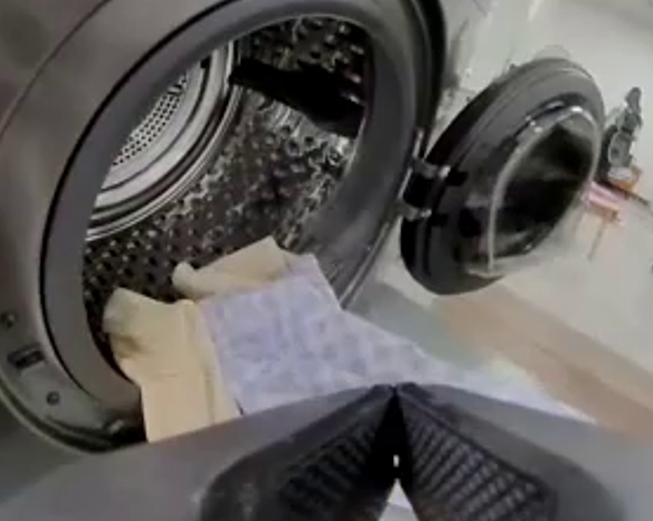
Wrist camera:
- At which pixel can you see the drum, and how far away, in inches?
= [210, 161], 26.4 in
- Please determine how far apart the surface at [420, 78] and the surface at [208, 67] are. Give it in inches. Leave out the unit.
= 17.7
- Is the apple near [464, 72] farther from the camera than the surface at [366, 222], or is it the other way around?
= No apple in view.
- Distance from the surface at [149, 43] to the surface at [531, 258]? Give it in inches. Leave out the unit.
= 28.5
